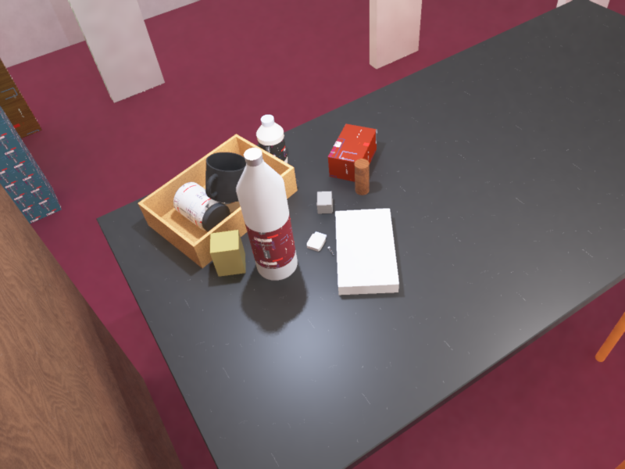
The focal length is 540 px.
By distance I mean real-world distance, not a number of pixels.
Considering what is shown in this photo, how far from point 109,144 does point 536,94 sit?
2.016 meters

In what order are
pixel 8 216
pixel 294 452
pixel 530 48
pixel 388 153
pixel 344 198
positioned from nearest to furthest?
pixel 294 452 < pixel 8 216 < pixel 344 198 < pixel 388 153 < pixel 530 48

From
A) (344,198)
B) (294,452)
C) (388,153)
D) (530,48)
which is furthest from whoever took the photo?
(530,48)

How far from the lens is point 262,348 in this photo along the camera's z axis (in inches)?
40.28

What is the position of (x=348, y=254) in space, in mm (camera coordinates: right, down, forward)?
(76, 41, 1114)

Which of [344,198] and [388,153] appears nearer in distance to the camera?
[344,198]

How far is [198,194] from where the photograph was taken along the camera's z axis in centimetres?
119.5

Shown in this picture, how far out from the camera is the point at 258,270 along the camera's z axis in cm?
113.9

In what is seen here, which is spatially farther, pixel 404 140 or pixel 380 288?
pixel 404 140

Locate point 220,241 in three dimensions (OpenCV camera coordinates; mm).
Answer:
(-188, 15, 1097)

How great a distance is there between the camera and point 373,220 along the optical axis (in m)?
1.168

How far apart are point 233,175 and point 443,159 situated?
0.524m

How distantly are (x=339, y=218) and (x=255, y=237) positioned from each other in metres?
0.233

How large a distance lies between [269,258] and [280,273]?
0.189ft

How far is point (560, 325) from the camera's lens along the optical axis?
5.962 feet

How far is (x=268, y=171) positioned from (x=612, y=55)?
3.887 feet

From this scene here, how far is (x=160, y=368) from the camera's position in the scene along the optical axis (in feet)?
6.030

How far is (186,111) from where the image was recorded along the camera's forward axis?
2.788m

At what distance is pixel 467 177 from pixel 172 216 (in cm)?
70.7

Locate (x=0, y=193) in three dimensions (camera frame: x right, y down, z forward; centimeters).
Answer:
(-62.0, -8.1, 106.3)

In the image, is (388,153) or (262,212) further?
(388,153)

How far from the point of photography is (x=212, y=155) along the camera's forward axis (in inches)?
46.79

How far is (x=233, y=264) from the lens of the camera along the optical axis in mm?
1117
